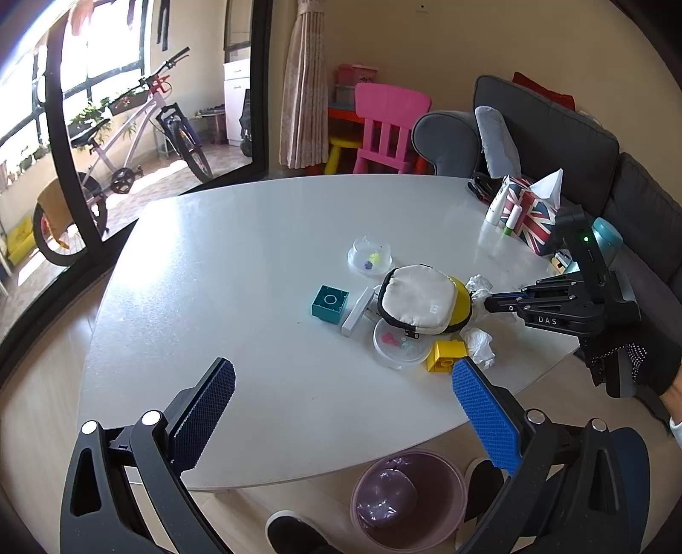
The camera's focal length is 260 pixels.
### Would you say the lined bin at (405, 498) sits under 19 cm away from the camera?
No.

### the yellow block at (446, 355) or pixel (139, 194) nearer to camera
The yellow block at (446, 355).

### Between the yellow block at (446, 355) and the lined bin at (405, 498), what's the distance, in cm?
49.5 cm.

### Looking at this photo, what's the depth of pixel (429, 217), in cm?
46.9 cm.

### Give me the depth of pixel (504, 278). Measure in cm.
37.0 cm.

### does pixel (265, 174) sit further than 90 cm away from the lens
Yes.

